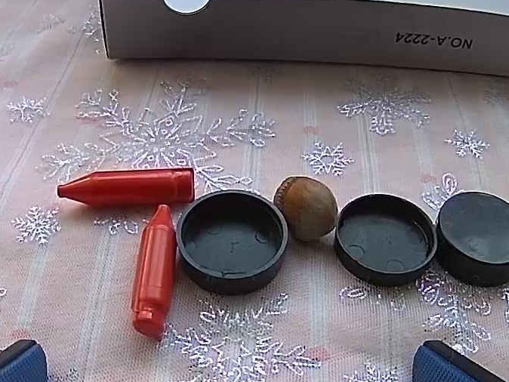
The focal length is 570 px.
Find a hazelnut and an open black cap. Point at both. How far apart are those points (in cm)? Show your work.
Hazelnut: at (305, 206), depth ≈ 17.5 cm
Open black cap: at (233, 240), depth ≈ 17.7 cm
Offset in the image plane ≈ 2.5 cm
Depth offset = 17.7 - 17.5 = 0.2 cm
Total distance = √(offset in the image plane² + depth offset²) = √(2.5² + 0.2²) = 2.5 cm
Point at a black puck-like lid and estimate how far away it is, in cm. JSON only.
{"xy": [484, 238], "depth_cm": 17.0}
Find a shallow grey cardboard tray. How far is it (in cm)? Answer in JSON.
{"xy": [388, 38], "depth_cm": 23.5}
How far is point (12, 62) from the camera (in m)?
0.250
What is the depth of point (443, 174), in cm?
20.5
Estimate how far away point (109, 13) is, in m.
0.229
